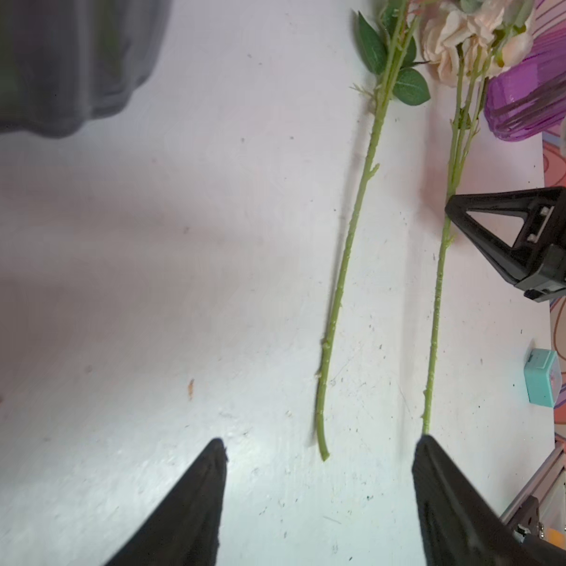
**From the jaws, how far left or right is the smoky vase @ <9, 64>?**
Left 7.3 cm

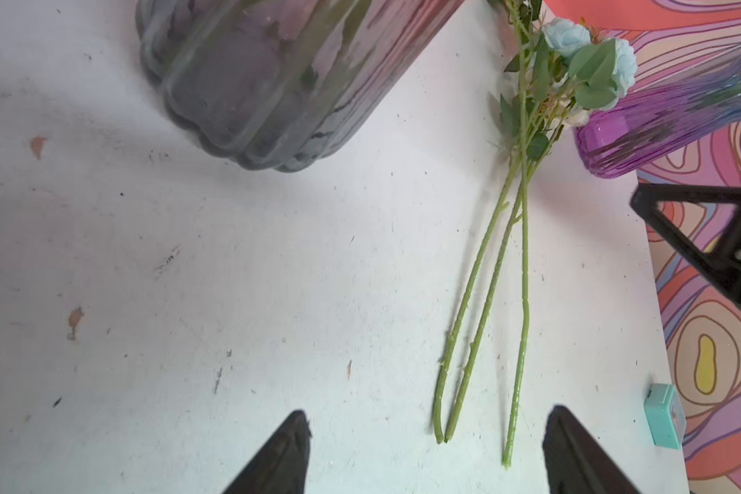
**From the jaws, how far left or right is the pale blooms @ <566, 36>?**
Right 14.8 cm

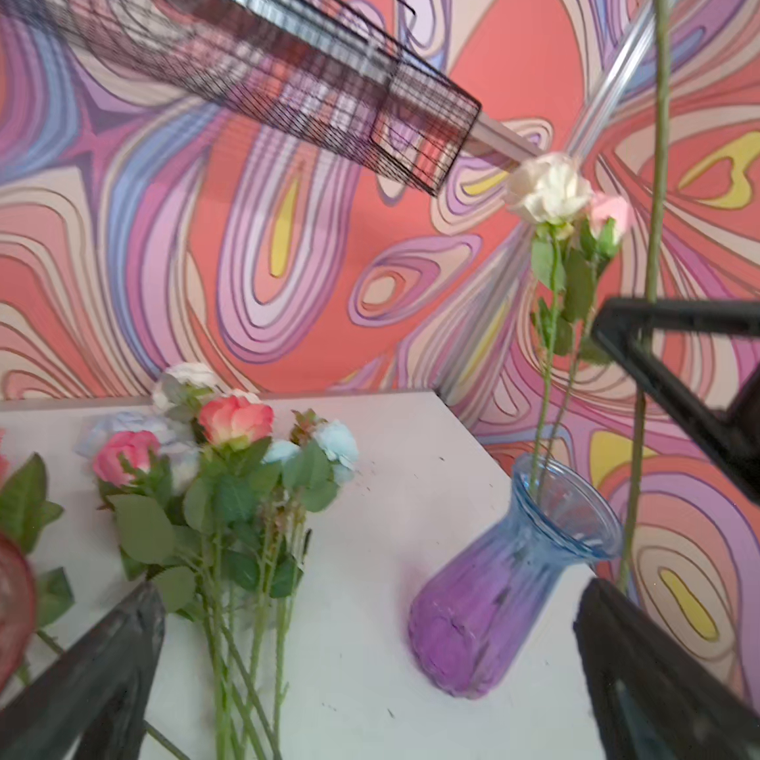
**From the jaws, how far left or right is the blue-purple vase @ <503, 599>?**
Right 12.2 cm

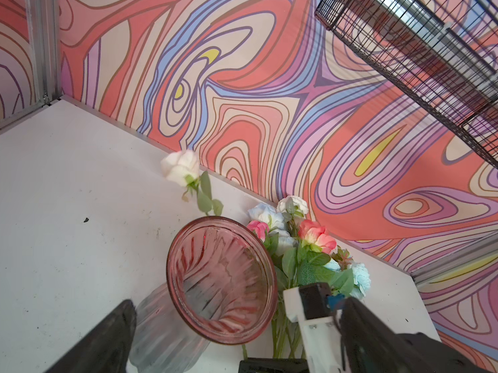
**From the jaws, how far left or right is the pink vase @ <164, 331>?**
Left 7.3 cm

